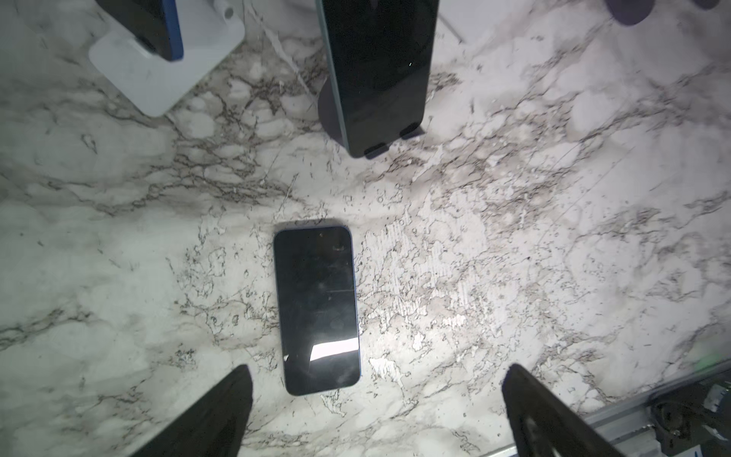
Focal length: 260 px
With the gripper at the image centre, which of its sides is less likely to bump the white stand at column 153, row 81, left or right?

right

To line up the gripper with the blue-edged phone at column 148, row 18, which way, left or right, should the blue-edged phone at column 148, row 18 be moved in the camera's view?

right

